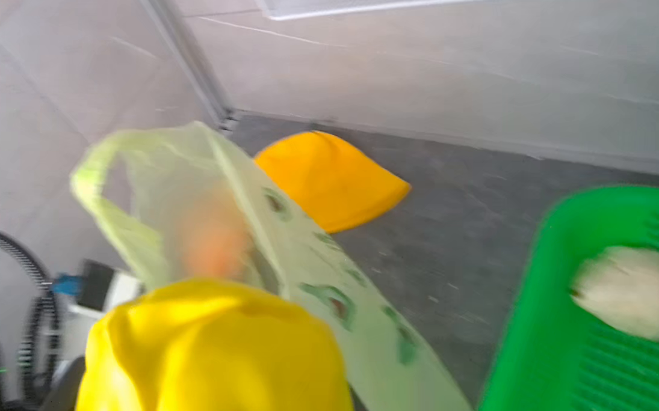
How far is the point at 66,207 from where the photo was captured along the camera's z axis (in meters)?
0.635

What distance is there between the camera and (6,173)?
534mm

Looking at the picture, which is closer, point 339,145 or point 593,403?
point 593,403

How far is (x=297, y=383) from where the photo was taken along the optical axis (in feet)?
0.238

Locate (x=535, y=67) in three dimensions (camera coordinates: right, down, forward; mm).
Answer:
(225, -154, 536)

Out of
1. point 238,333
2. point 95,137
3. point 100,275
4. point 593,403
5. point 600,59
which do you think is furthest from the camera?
point 95,137

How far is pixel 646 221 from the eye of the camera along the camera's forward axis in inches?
18.51

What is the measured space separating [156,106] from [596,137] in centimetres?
68.5

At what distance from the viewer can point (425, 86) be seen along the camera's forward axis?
2.027 ft

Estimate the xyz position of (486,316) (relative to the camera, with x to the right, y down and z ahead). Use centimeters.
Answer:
(15.7, 10.6, 52.4)

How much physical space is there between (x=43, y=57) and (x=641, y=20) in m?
0.747

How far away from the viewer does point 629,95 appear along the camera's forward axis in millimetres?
525

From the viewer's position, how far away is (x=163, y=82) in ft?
2.499

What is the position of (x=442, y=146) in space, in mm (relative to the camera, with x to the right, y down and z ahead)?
(154, -86, 660)

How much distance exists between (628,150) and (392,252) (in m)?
0.283

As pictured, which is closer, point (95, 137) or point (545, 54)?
point (545, 54)

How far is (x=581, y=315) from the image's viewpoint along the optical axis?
0.505m

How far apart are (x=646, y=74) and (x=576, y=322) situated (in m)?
0.244

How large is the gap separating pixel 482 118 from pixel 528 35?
13.5 centimetres

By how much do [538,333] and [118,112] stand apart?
0.675 meters

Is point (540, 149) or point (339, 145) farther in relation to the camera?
point (339, 145)

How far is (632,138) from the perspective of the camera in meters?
0.567

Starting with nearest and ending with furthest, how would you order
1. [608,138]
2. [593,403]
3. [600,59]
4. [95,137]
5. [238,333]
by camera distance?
[238,333] < [593,403] < [600,59] < [608,138] < [95,137]
